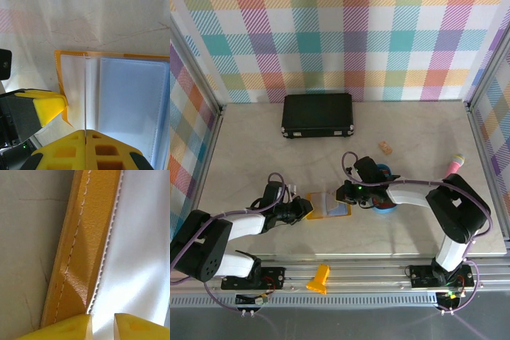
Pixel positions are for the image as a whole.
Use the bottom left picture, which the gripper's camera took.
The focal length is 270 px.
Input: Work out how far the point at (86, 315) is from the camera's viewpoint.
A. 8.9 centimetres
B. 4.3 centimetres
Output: A
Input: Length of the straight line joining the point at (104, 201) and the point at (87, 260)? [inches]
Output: 0.7 inches
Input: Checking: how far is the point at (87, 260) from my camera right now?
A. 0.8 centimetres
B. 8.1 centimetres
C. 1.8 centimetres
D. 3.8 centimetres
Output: B
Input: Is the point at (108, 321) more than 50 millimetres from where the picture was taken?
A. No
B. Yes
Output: B
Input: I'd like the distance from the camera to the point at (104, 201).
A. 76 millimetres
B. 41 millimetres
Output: A
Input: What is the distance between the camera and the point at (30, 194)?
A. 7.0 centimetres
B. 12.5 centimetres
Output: A
